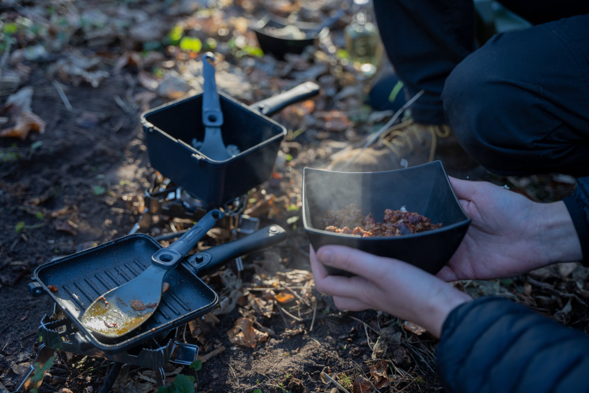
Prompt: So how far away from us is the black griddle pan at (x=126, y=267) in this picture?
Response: ~55.2 cm

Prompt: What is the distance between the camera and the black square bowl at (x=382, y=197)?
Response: ~58.7 cm

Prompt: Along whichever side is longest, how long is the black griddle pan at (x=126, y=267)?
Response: ~25.4 cm

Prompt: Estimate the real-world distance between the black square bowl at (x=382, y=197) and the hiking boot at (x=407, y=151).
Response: ~24.0 cm

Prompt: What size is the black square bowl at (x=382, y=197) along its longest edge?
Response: ~17.2 cm

